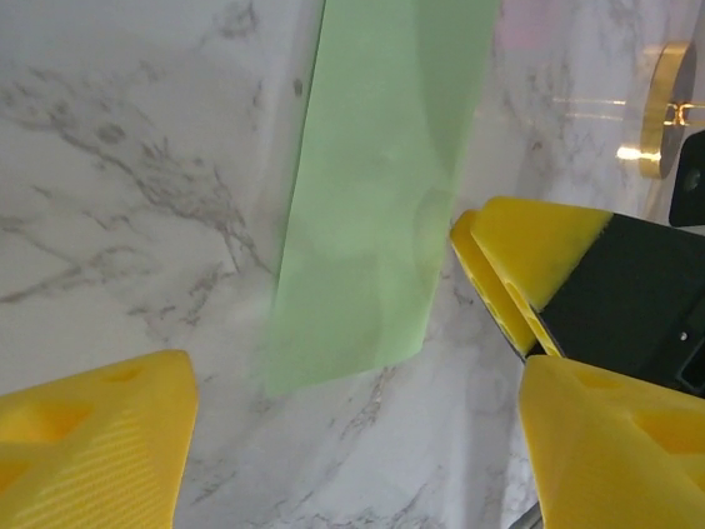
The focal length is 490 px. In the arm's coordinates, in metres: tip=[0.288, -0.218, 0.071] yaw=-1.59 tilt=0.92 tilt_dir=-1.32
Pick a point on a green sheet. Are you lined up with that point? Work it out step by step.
Green sheet: at (411, 6)
Spot straight below the gripper: (184, 293)
Gap right in the picture ≈ 0.099 m
Gap up in the picture ≈ 0.081 m
Picture right, in the arm's axes = (cos(yaw), sin(yaw)) = (cos(-1.59), sin(-1.59)) = (-0.019, -1.000)
Picture up, in the arm's axes = (-sin(yaw), cos(yaw)) = (1.000, -0.019)
Move = gap right × picture right + gap up × picture up = 0.099 × (-0.019, -1.000) + 0.081 × (1.000, -0.019) = (0.079, -0.101) m
New position = tip + move = (0.288, -0.218) + (0.079, -0.101) = (0.367, -0.319) m
Length of the move = √(0.079² + (-0.101)²) = 0.128 m
Lined up (within 0.02 m)? 0.128 ≥ 0.02, so no
